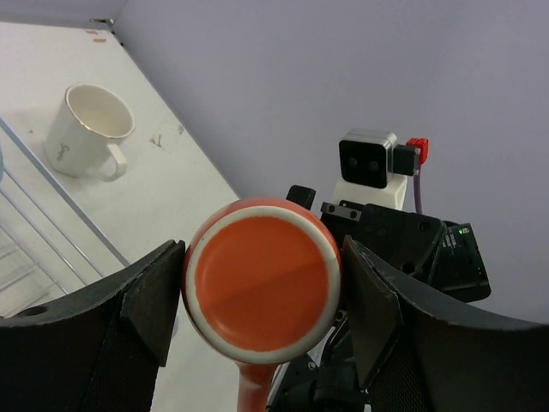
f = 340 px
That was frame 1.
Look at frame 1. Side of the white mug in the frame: left.
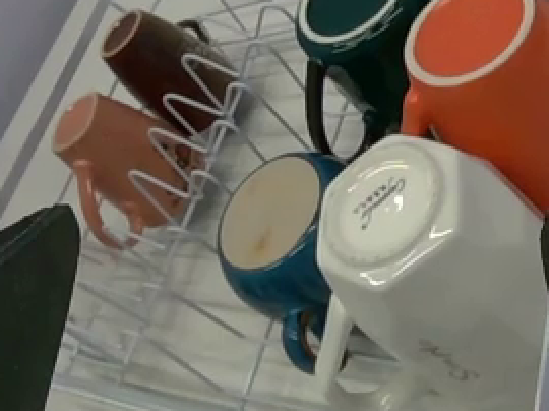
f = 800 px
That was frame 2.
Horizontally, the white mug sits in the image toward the right.
